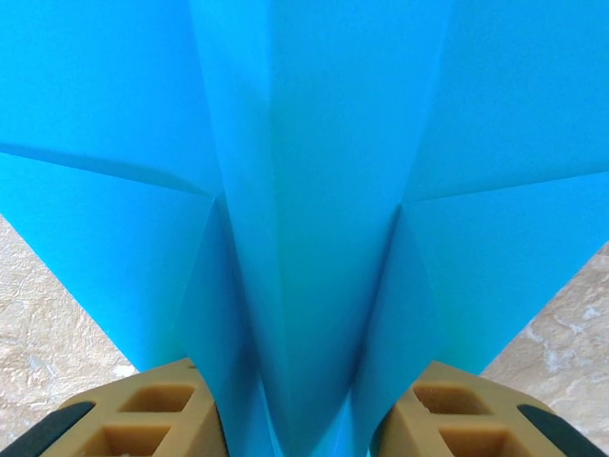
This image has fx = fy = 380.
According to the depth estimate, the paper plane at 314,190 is 2 inches from the camera.
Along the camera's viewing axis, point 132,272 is 3 inches out.
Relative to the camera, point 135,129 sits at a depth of 3 inches.
